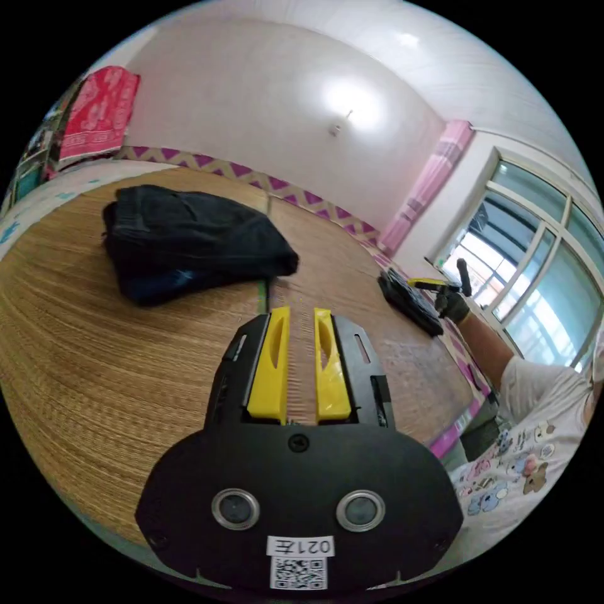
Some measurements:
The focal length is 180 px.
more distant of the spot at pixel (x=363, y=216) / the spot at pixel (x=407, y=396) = spot at pixel (x=363, y=216)
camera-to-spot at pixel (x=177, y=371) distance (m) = 0.20
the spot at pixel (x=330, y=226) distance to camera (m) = 1.62
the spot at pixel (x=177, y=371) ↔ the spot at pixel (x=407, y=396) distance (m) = 0.53
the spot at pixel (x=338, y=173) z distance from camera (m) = 1.59
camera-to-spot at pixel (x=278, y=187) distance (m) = 1.57
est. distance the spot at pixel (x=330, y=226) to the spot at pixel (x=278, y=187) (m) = 0.70
